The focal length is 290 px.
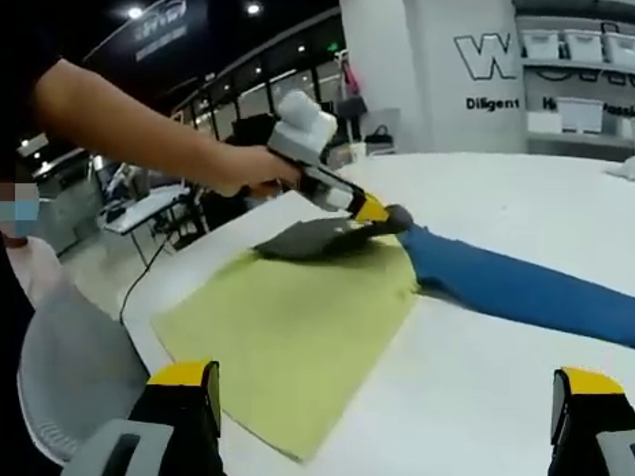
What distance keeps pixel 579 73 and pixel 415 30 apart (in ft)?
5.154

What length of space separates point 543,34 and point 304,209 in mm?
2038

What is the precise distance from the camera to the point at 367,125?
262.6 cm

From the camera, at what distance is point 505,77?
6.089 ft

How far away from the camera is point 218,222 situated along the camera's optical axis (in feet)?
9.447

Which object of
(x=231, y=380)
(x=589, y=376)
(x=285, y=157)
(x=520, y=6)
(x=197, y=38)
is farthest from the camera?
(x=520, y=6)

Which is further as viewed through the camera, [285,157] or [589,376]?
[285,157]

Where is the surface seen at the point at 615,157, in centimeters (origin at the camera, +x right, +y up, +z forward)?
(239.4, 69.3, 135.2)

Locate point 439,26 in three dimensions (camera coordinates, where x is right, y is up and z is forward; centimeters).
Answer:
(102.1, 200.8, 199.7)

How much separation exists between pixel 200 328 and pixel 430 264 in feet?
1.123

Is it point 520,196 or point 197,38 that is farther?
point 197,38

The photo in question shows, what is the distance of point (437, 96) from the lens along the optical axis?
2.359 m

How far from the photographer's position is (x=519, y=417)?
0.150 m

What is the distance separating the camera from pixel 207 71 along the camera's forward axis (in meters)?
0.676

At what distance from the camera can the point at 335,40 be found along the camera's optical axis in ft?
10.306

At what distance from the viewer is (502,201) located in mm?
511

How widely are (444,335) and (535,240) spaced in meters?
0.249
